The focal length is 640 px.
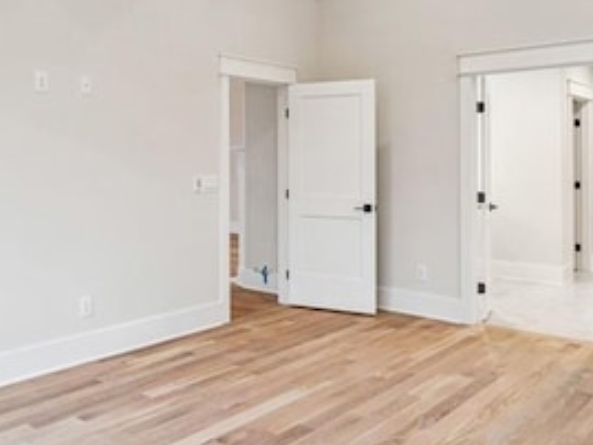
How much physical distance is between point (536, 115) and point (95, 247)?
5.41 metres

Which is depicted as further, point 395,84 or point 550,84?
point 550,84

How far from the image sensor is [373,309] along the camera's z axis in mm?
5641

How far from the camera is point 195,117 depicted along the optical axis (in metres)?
4.95

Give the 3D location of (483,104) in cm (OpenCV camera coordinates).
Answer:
(157, -101, 550)

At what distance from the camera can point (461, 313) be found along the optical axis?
5.48 metres

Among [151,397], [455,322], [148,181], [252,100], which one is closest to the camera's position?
[151,397]

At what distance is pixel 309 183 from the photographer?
229 inches

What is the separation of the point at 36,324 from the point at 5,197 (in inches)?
32.9

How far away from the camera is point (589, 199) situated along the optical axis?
27.2 ft

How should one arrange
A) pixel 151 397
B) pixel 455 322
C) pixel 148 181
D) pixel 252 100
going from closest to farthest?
pixel 151 397 → pixel 148 181 → pixel 455 322 → pixel 252 100

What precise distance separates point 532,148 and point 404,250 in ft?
8.97

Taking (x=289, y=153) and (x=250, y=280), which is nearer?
(x=289, y=153)

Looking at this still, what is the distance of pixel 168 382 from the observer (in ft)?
12.8

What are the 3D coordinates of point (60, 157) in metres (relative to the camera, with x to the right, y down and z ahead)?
(-1.54, -0.43, 3.99)

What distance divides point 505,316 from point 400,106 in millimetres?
2067

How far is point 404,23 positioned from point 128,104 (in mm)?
2627

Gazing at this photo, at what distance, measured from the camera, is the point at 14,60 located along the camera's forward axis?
3674 millimetres

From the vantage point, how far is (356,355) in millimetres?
4527

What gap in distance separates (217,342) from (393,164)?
2269 mm

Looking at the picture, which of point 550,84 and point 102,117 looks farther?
point 550,84

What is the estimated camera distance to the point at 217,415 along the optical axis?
3415mm

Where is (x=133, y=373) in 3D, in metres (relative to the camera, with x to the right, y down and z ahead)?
(-1.05, 0.95, 4.04)
